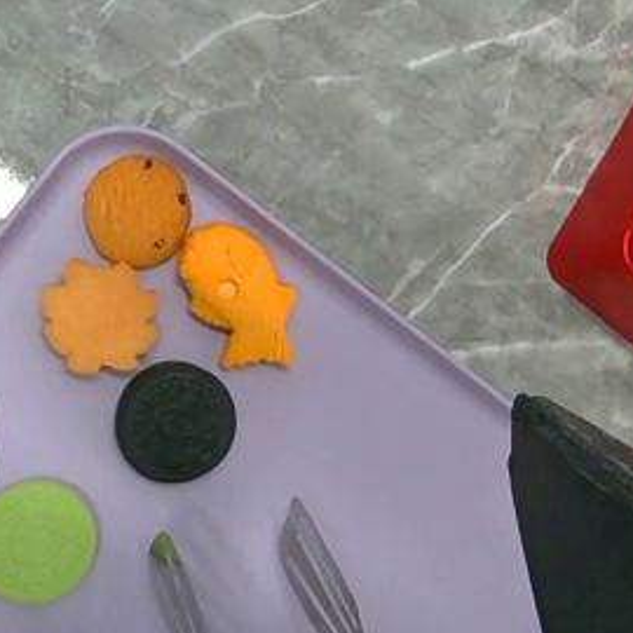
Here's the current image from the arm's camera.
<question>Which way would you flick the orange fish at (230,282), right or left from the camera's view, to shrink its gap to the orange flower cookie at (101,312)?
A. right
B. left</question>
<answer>B.</answer>
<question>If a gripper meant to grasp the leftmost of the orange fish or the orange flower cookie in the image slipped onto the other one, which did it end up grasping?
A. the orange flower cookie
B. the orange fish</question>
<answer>B.</answer>
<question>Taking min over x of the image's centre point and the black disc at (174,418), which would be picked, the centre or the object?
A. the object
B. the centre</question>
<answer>A.</answer>
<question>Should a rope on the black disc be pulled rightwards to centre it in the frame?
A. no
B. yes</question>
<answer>B.</answer>
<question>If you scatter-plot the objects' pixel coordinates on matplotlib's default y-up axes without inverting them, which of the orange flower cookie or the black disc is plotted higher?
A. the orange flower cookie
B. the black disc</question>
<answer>B.</answer>
